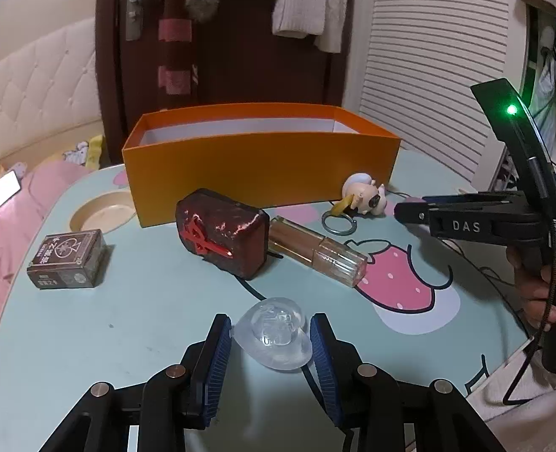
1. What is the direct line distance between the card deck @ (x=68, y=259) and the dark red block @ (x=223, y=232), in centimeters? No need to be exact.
Estimated: 10 centimeters.
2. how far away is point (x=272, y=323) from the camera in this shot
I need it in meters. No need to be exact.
Its depth is about 0.11 meters.
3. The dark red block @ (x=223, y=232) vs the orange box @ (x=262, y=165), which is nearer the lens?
The dark red block sits closer.
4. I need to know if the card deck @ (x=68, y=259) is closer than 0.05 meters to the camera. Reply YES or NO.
NO
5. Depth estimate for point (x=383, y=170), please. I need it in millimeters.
Roughly 230 millimeters from the viewpoint.
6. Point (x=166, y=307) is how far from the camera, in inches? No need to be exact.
The depth is 5 inches.
